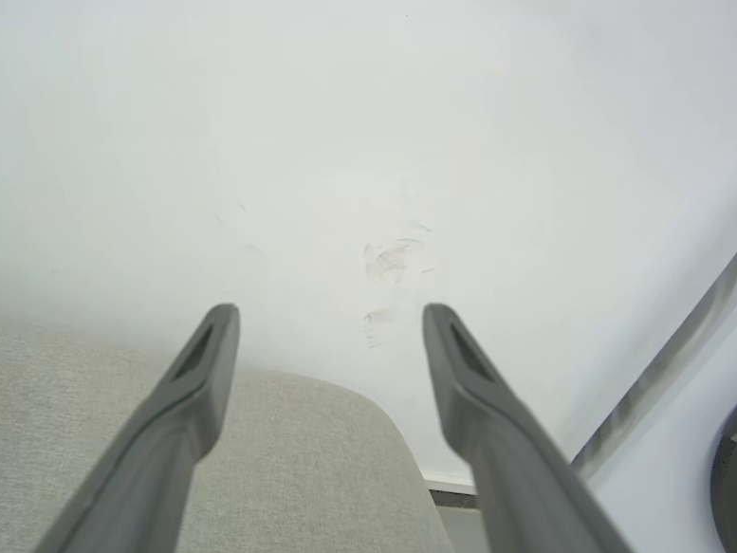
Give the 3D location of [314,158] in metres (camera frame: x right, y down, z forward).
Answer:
(-0.067, -0.142, 0.562)

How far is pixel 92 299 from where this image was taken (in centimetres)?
56.6

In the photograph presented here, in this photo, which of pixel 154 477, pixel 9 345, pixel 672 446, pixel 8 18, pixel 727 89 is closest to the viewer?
pixel 154 477

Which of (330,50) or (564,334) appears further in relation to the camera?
(564,334)

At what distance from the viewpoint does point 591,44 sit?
1.899ft

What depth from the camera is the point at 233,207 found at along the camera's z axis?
0.563 meters

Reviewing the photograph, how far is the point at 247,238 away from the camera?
1.912 feet

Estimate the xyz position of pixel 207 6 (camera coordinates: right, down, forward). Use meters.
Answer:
(-0.167, -0.280, 0.470)

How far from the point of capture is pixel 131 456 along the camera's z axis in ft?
0.210

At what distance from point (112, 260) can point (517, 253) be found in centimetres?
54.7

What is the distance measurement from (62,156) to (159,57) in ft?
0.514

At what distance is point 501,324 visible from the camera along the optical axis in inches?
28.99

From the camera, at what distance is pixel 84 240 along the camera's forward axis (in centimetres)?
53.5

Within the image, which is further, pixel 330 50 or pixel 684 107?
pixel 684 107

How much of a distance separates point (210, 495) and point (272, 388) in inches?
6.17

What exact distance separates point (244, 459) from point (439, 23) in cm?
49.6

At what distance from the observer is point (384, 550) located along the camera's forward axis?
0.350 m

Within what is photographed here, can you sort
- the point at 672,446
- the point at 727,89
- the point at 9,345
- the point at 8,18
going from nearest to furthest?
1. the point at 9,345
2. the point at 8,18
3. the point at 727,89
4. the point at 672,446

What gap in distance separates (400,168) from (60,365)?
0.431m

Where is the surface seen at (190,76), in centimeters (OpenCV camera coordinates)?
(-19.4, -21.8, 49.3)

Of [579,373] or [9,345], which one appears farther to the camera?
[579,373]

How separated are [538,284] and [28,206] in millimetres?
686

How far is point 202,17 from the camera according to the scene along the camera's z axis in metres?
0.474
